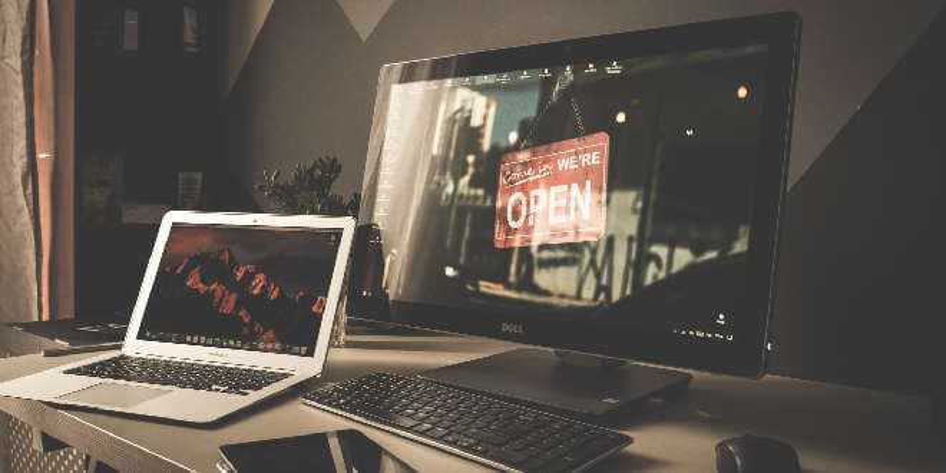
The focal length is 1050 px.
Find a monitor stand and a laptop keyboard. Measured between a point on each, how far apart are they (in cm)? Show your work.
Monitor stand: at (564, 380), depth ≈ 114.8 cm
Laptop keyboard: at (182, 373), depth ≈ 114.0 cm
Gap in the image plane ≈ 41.6 cm
Depth gap = 114.8 - 114.0 = 0.8 cm
Distance = sqrt(gap in the image plane^2 + depth gap^2) = sqrt(41.6^2 + 0.8^2) = 41.6 cm
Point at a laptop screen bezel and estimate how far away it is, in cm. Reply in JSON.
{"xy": [242, 354], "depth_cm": 120.5}
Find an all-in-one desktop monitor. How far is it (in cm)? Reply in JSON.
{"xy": [585, 207], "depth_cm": 112.1}
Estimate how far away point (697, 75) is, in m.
1.059
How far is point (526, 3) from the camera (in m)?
1.539
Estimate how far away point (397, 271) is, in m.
1.274
